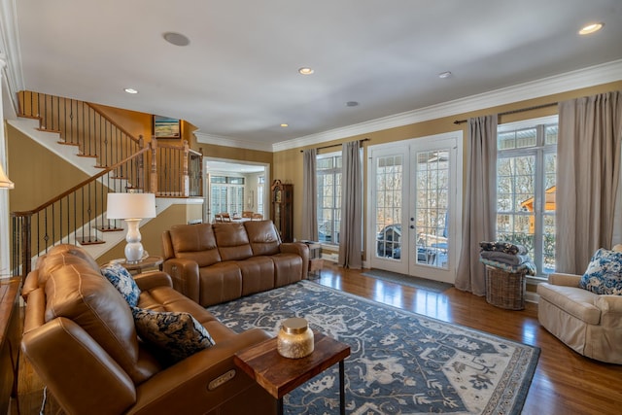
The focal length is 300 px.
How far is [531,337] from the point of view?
9.25 feet

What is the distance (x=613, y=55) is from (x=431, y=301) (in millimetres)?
3249

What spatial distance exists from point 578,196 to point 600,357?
1779 mm

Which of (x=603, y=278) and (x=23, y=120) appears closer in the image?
(x=603, y=278)

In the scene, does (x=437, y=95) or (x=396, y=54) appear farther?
(x=437, y=95)

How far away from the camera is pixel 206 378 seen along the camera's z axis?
1.24 m

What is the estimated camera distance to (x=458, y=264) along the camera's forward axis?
4.39 m

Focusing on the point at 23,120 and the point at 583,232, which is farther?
the point at 23,120

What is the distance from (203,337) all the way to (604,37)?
4036 mm

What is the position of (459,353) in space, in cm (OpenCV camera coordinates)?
(126, 124, 251)

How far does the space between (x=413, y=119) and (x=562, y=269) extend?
2.91 m

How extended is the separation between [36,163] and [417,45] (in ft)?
19.6

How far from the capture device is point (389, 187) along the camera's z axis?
17.5 feet

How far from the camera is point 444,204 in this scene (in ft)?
15.2

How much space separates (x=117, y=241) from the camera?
436 cm

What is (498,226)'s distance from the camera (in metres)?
4.13

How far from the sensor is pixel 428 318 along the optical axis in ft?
10.5

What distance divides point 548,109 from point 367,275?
3.39 m

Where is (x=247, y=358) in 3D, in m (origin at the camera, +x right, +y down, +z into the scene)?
(-0.29, 0.69, 1.35)

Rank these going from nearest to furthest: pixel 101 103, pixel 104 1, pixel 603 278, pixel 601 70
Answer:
1. pixel 104 1
2. pixel 603 278
3. pixel 601 70
4. pixel 101 103

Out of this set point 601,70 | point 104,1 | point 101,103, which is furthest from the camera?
point 101,103

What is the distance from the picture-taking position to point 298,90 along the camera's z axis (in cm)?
395

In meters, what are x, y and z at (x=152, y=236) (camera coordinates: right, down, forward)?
(-2.70, 0.50, 5.02)
